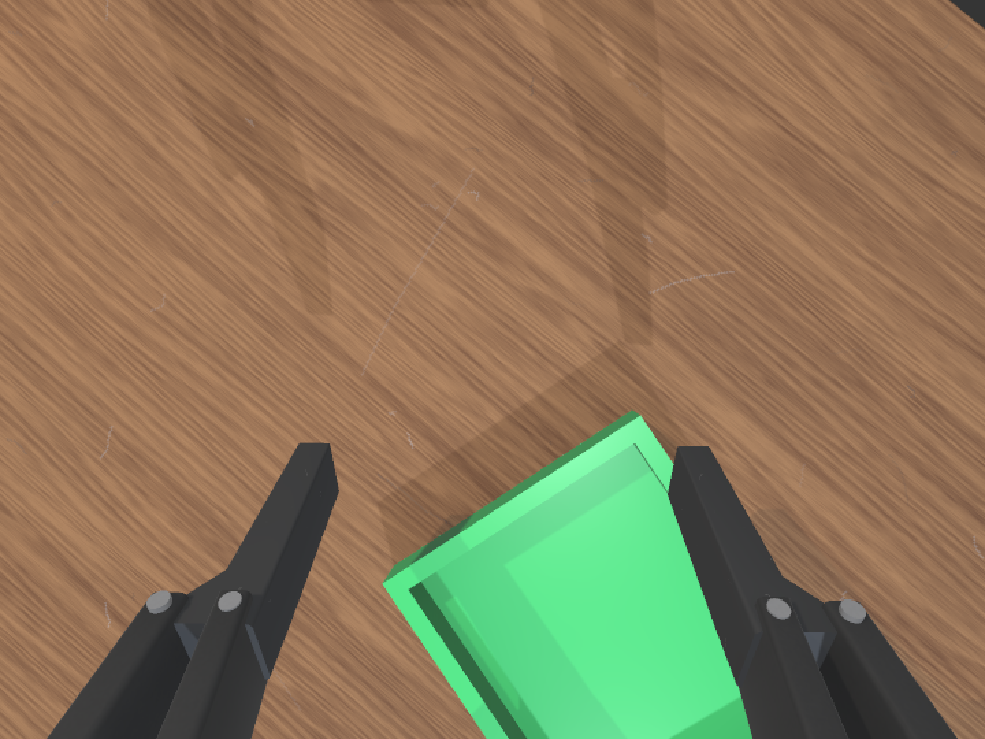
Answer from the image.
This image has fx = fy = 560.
[request] Relative to the hand, does the tray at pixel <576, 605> fall on the left or right? Use a full sentence.
[reply] From the hand's current position, the tray is to the right.
[request] Relative to the hand, does the spot at pixel <370, 278> fall on the left or right? Use a full sentence.
[reply] From the hand's current position, the spot at pixel <370, 278> is to the left.
[request] Relative to the hand, does the spot at pixel <106, 160> fall on the left or right? Use a full sentence.
[reply] From the hand's current position, the spot at pixel <106, 160> is to the left.
[request] How far laterally do the gripper fingers have to travel to be aligned with the spot at pixel <487, 201>, in centimeters? Use a full sentence.
[reply] Lining my fingers up with the spot at pixel <487, 201> takes a sideways move of 0.6 cm to the left.
[request] How far must the jaws travel forward to reach the level of the spot at pixel <487, 201>, in centimeters? Use a full sentence.
[reply] Moving straight along its axis, the tool tip reaches the level of the spot at pixel <487, 201> after 7.7 cm.
[request] Advance the TCP 4 cm along its approach direction: would it remain short of the spot at pixel <370, 278>? (Y/N)
[reply] Y
[request] Per the end effector's camera, does it need to go up or down to point at the spot at pixel <106, 160>? Use a full sentence.
[reply] For pointing at the spot at pixel <106, 160>, the required shift in the wrist image is up.
